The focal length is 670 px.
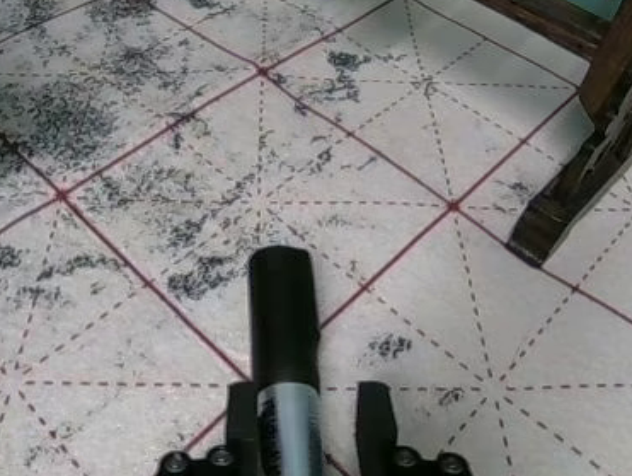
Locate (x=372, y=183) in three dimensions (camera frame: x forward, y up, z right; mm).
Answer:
(250, 20, 21)

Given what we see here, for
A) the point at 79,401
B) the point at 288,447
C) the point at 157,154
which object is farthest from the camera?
the point at 157,154

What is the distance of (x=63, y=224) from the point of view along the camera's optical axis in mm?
227

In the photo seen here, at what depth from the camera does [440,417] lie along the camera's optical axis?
0.197m

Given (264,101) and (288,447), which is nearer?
(288,447)

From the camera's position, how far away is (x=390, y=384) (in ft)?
0.662

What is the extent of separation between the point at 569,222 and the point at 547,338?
0.038 meters

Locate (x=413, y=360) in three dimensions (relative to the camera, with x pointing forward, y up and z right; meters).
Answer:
(0.207, -0.037, 0.029)

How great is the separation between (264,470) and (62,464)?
5.7 cm

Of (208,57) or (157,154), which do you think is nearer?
(157,154)

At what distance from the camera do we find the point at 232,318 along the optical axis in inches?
8.27

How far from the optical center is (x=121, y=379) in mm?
194

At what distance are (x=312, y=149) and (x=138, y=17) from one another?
11.5 cm

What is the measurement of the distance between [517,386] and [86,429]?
0.124 metres

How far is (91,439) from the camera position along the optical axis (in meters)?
0.183

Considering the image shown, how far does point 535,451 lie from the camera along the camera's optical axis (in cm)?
19.3

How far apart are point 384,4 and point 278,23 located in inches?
2.18

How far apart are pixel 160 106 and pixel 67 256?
7.9 centimetres

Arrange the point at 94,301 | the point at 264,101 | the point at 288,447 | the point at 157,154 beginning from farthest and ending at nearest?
1. the point at 264,101
2. the point at 157,154
3. the point at 94,301
4. the point at 288,447

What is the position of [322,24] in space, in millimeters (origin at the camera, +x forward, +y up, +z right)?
(312, 101, 3)

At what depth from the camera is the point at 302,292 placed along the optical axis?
201mm

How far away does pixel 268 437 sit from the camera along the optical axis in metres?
0.169

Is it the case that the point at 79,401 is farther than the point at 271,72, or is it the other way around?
the point at 271,72
